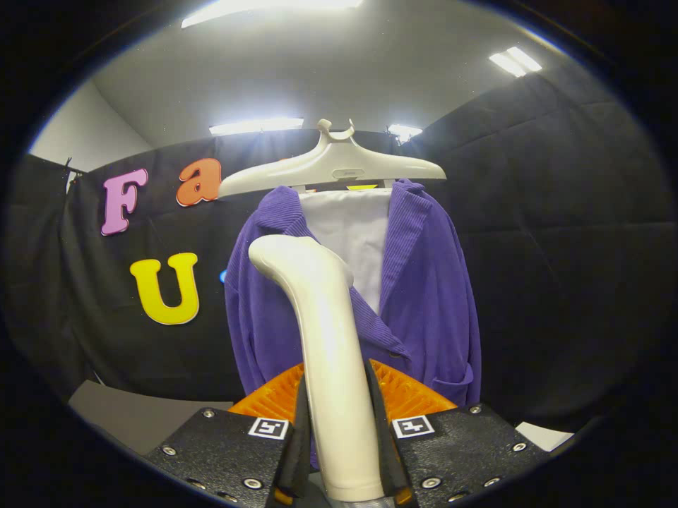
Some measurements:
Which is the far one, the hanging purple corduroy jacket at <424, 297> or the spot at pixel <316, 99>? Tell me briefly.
My answer is the spot at pixel <316, 99>.
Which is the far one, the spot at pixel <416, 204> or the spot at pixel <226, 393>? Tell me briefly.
My answer is the spot at pixel <226, 393>.
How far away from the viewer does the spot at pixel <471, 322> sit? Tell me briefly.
The camera is 33.1 cm from the spot at pixel <471, 322>.
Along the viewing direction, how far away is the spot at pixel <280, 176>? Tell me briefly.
31.7 cm or so.
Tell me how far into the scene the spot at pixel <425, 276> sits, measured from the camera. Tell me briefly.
The camera is 30.6 cm from the spot at pixel <425, 276>.
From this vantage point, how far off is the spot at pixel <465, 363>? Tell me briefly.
About 31.4 cm from the camera.
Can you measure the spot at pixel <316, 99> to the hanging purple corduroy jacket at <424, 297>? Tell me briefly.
I'd say 276.2 cm.
